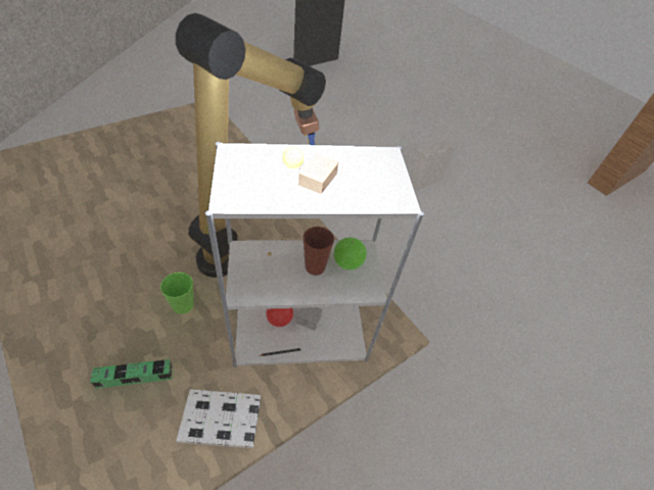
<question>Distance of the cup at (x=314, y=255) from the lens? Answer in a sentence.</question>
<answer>The camera sees the cup at (x=314, y=255) at a depth of 911 millimetres.</answer>
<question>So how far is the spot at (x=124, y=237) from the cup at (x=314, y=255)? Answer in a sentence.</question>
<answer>The straight-line distance between the spot at (x=124, y=237) and the cup at (x=314, y=255) is 800 millimetres.</answer>
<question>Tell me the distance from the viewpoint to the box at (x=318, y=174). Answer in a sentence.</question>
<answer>Along the camera's viewing axis, the box at (x=318, y=174) is 726 millimetres out.</answer>
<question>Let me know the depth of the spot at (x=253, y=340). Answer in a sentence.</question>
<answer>Looking through the camera, the spot at (x=253, y=340) is about 1167 millimetres away.</answer>
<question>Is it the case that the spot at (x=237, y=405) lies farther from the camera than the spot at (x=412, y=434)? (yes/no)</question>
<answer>No.</answer>
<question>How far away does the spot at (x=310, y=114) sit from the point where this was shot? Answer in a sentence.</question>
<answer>In camera coordinates, the spot at (x=310, y=114) has a depth of 1269 millimetres.</answer>
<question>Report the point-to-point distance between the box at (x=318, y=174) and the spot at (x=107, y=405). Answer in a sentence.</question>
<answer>The box at (x=318, y=174) and the spot at (x=107, y=405) sit about 803 millimetres from each other.</answer>
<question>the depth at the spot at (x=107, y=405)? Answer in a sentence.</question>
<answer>Measured from the camera, the spot at (x=107, y=405) is 1029 millimetres away.</answer>
